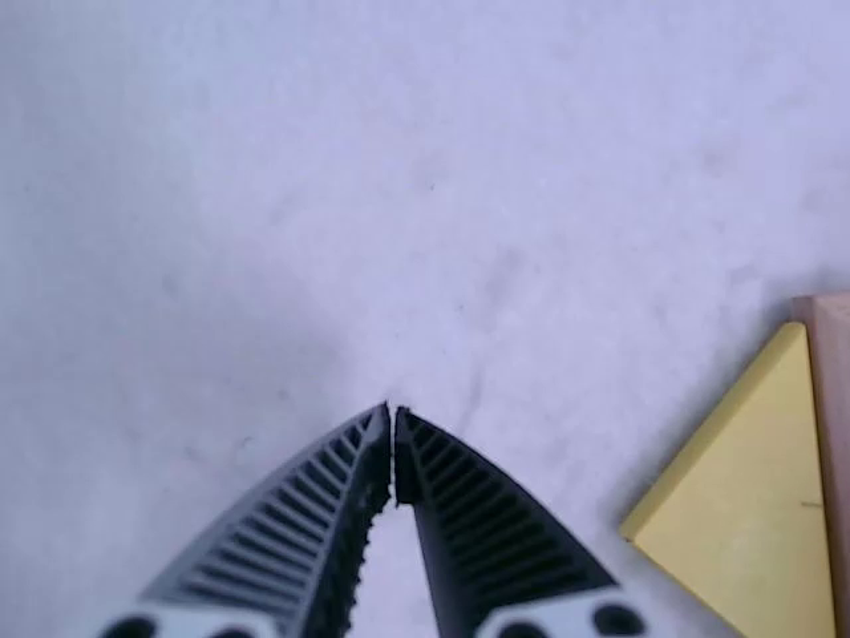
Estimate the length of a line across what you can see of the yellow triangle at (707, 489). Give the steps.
Actual size ≈ 4.4 cm
Edges: (642, 495), (821, 479)
Size in pixels = √((821 − 642)² + (495 − 479)²) = 180 px
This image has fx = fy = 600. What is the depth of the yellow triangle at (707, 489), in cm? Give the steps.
Distance = focal length × actual size ÷ size in pixels = 600 × 4.4 ÷ 180 = 14.7 cm
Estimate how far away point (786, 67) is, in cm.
15.9
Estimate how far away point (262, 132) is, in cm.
15.8
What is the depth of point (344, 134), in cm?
15.8
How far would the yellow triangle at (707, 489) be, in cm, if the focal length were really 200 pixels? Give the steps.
Distance = focal length × actual size ÷ size in pixels = 200 × 4.4 ÷ 180 = 4.9 cm
